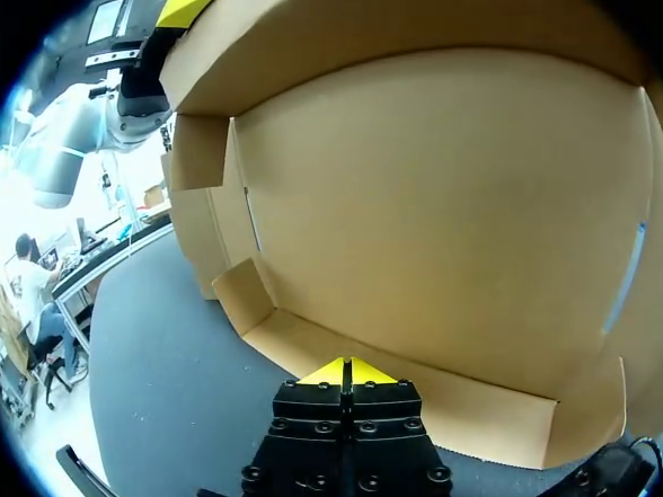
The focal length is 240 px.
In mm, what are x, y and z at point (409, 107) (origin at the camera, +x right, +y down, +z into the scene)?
(28, -54, 74)

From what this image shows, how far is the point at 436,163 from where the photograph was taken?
76 mm

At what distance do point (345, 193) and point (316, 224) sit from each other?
25 mm

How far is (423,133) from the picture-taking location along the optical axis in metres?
0.075

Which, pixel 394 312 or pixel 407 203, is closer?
pixel 407 203

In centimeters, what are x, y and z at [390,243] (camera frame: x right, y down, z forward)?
(2.5, -0.2, 9.9)

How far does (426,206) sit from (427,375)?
0.083m

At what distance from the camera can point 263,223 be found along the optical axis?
145 mm

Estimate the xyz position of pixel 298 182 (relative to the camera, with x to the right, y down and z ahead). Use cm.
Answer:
(-1.7, -3.4, 11.9)

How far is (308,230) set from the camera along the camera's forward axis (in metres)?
0.125

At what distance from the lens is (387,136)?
84mm

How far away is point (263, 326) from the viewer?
156 millimetres

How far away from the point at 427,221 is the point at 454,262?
0.063 feet

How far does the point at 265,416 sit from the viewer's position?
9.2cm

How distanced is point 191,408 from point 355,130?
0.544 ft

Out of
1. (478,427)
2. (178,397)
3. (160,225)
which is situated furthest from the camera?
(160,225)

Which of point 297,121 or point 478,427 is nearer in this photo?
point 478,427

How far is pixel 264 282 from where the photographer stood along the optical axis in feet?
0.550

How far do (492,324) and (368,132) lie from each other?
9.6 cm

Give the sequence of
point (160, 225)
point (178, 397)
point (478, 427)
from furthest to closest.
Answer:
point (160, 225) > point (178, 397) > point (478, 427)

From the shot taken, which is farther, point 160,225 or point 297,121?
point 160,225

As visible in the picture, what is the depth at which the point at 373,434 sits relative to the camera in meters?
0.051

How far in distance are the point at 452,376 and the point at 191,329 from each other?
18.9cm
